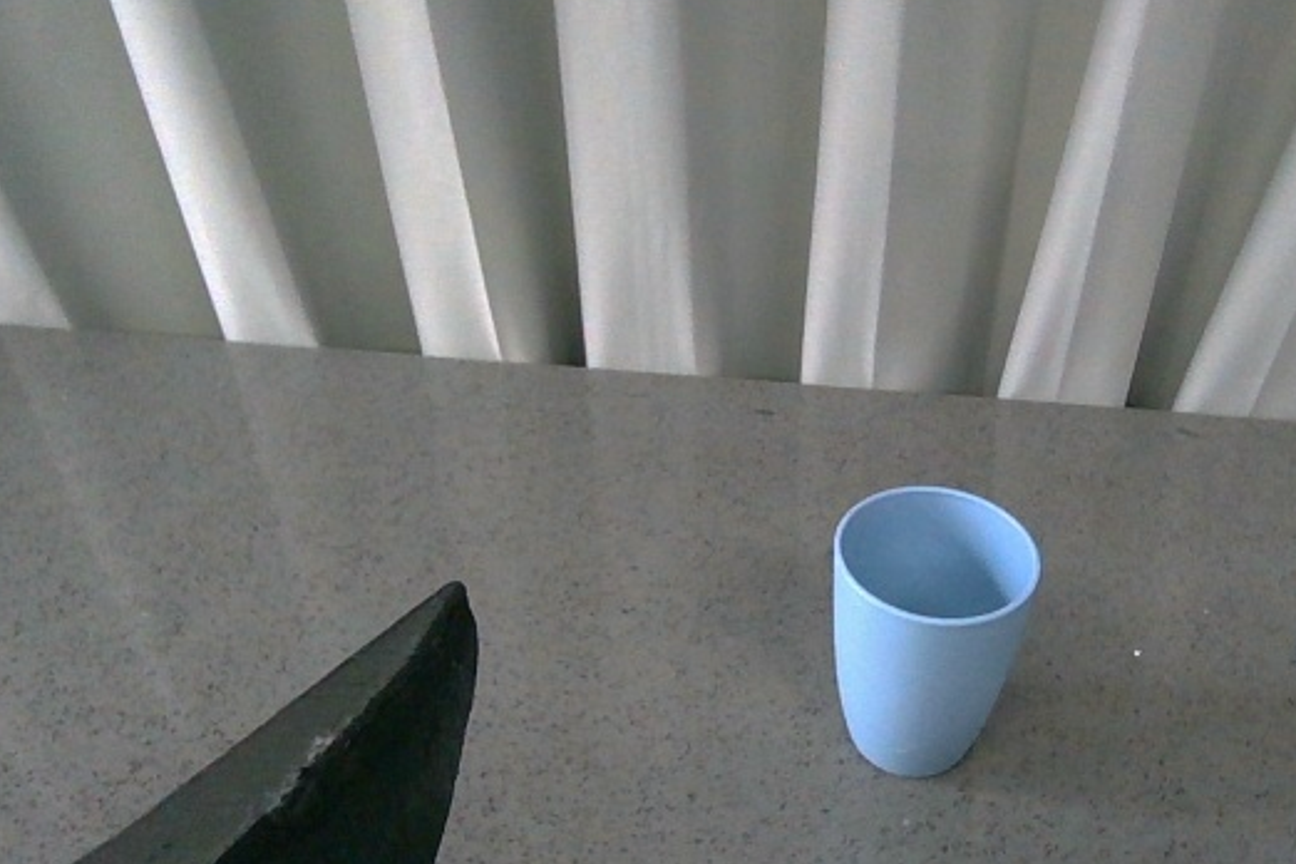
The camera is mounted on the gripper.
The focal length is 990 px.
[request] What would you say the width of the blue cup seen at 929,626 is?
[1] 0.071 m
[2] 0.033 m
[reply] 1
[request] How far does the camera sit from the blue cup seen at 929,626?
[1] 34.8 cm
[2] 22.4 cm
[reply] 1
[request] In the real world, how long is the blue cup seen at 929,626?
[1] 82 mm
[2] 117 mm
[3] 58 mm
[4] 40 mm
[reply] 2
